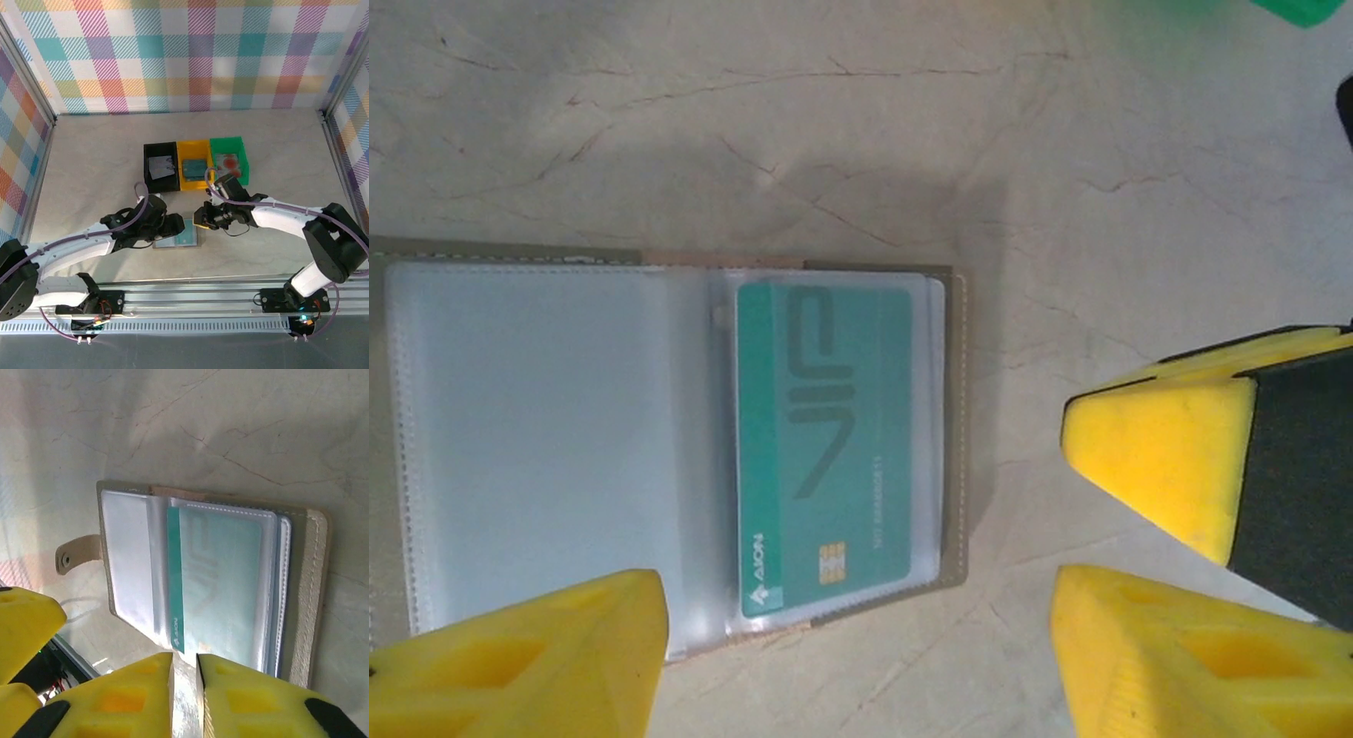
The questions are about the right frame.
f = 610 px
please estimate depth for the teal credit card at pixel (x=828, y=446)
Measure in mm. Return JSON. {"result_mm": 165}
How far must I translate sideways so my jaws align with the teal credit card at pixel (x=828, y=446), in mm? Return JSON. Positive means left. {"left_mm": 7}
